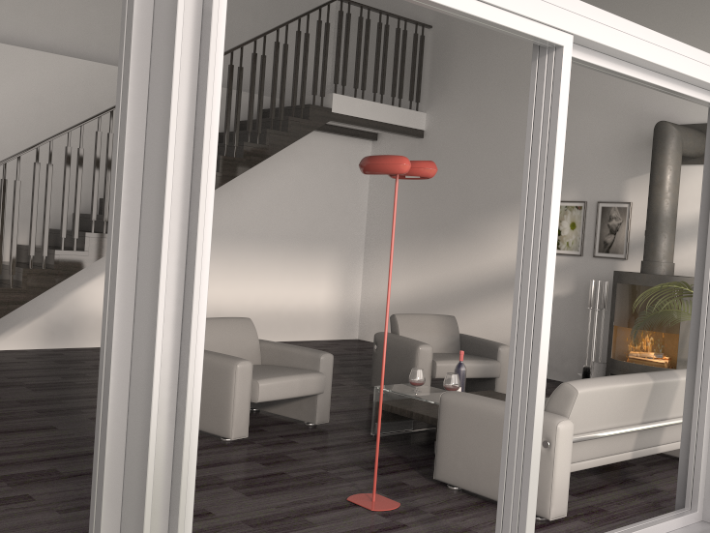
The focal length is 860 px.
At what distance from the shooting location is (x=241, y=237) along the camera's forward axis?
407 inches

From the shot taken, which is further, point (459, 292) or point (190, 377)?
point (459, 292)

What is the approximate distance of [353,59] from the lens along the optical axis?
1191 centimetres

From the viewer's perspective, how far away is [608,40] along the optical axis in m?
3.45

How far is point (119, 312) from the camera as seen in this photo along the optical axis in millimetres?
2271

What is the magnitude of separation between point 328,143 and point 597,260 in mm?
3962

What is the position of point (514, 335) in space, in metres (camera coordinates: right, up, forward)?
(0.64, -0.28, 3.42)

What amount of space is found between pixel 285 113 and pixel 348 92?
2229 millimetres

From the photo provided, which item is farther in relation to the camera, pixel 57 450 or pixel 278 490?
pixel 57 450

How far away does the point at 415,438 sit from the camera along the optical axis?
5.98 metres

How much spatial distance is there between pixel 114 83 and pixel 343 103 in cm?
253

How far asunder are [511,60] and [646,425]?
5.88 m

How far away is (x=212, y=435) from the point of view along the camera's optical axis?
569 centimetres

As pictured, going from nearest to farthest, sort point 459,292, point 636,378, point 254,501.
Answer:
point 254,501 → point 636,378 → point 459,292

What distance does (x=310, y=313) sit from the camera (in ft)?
36.4

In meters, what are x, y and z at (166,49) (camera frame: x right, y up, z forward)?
(-0.48, 0.55, 2.21)

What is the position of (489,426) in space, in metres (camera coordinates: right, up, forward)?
(0.72, -0.85, 4.55)

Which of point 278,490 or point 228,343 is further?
point 228,343

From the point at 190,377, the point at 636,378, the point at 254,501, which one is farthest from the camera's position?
the point at 636,378

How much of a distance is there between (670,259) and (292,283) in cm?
490

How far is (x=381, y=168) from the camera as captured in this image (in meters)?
4.25

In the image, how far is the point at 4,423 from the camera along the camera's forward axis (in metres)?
5.66

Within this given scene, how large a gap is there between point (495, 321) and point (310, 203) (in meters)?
2.86
